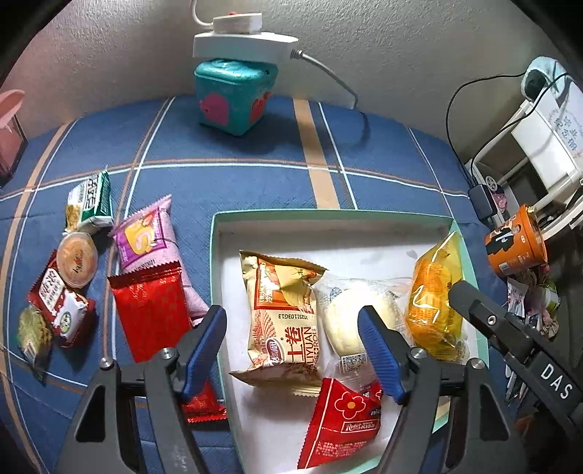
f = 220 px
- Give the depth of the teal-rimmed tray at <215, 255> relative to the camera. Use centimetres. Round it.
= 16
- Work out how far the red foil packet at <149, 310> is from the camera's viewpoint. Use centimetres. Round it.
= 12
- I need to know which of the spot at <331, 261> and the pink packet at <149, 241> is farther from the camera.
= spot at <331, 261>
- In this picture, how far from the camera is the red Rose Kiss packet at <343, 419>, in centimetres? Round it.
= 11
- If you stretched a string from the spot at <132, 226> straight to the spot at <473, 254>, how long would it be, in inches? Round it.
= 17
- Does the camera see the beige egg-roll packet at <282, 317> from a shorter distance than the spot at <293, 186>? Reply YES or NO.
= YES
